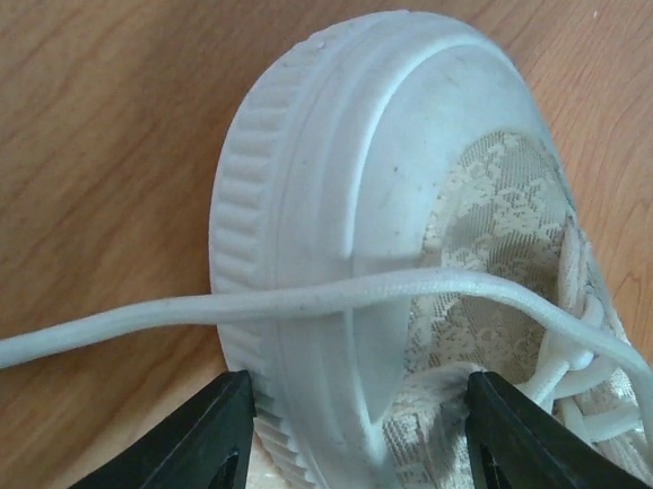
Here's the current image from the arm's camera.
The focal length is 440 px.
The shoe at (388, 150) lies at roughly 7 cm from the camera.
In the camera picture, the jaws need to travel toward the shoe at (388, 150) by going up.
